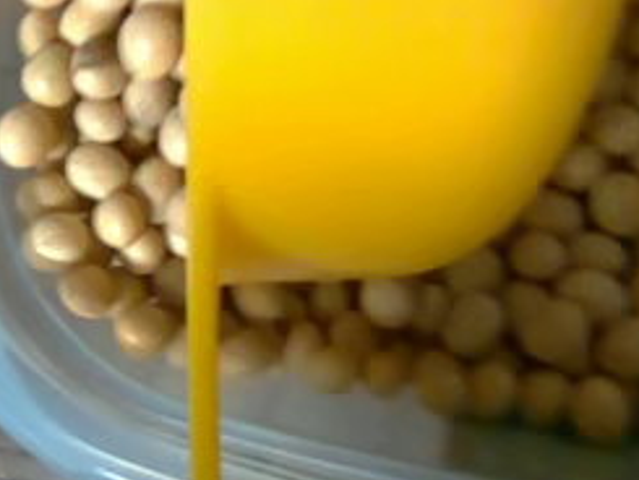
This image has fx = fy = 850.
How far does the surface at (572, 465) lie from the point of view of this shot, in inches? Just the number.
3.5
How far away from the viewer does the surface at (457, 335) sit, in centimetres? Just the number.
9.7
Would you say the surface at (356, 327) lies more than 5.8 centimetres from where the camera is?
Yes
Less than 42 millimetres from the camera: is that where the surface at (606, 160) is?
No
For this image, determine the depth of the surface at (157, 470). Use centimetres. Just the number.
7.9
